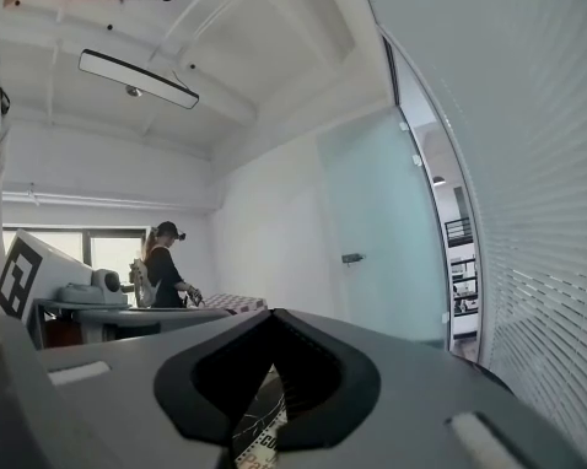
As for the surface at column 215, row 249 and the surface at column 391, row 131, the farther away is the surface at column 215, row 249.
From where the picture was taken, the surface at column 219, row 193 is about 280 centimeters away.
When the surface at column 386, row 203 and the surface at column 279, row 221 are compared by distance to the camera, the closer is the surface at column 386, row 203.
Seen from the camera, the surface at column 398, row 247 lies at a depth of 175 centimeters.
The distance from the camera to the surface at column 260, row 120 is 262 centimeters.
